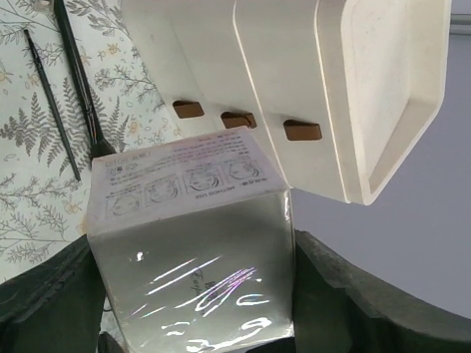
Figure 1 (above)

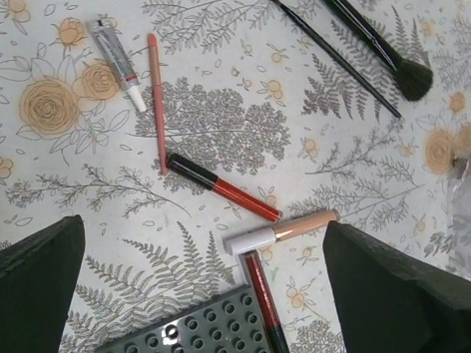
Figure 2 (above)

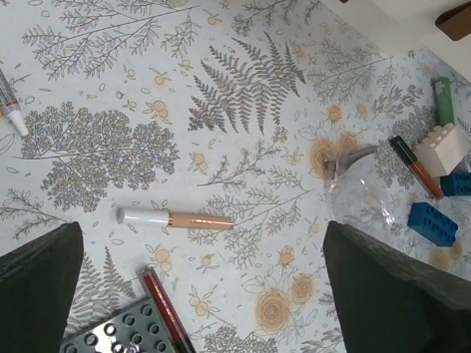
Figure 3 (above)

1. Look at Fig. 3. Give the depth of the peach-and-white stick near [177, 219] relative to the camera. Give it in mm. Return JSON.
{"answer_mm": 367}
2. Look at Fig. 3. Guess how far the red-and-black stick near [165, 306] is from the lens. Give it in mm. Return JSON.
{"answer_mm": 353}
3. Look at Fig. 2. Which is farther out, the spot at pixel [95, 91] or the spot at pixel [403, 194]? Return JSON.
{"answer": "spot at pixel [403, 194]"}
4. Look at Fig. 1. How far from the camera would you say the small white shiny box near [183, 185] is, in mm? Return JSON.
{"answer_mm": 118}
